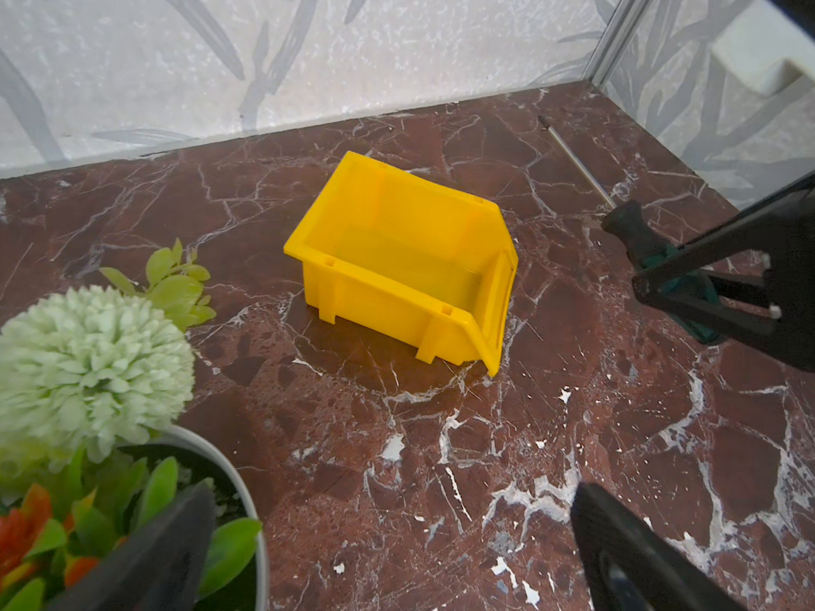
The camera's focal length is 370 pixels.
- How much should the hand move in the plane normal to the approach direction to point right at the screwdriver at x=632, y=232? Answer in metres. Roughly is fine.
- The sideways and vertical offset from the gripper's axis to the screwdriver at x=632, y=232 is 0.14 m to the right and 0.02 m up.
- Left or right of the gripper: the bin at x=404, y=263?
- The bin at x=404, y=263? right.
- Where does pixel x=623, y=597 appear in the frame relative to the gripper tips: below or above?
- Pixel x=623, y=597 appears below the gripper tips in the frame.
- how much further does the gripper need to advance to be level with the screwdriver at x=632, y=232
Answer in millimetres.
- Something like 145 mm.
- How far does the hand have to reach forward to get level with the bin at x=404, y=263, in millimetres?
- It's 282 mm.
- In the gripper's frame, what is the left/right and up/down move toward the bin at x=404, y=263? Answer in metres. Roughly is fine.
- In the end effector's frame, pointing the fingers straight at the bin at x=404, y=263 calls for a shift of 0.01 m to the right and 0.05 m down.
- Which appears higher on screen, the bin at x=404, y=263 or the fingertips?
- In the frame, the bin at x=404, y=263 appears higher than the fingertips.
